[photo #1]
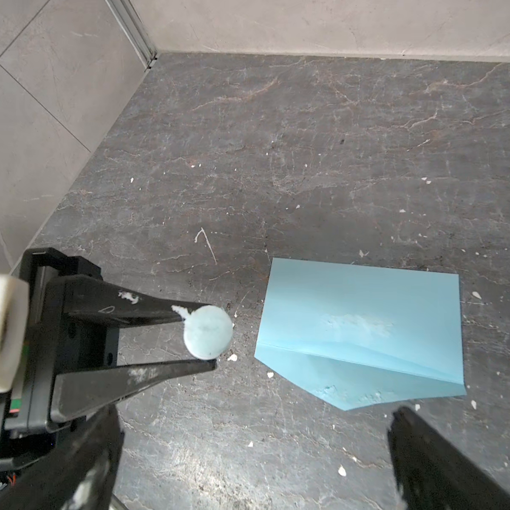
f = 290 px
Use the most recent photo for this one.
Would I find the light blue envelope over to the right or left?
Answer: right
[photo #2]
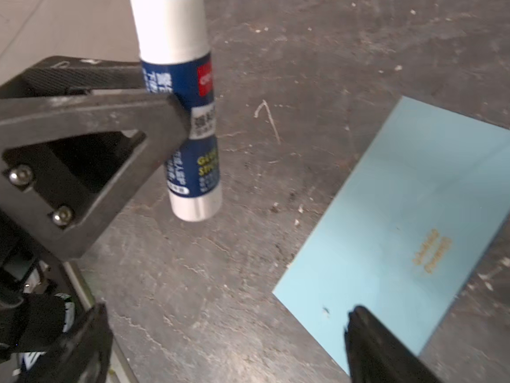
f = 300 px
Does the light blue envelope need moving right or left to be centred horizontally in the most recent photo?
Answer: left
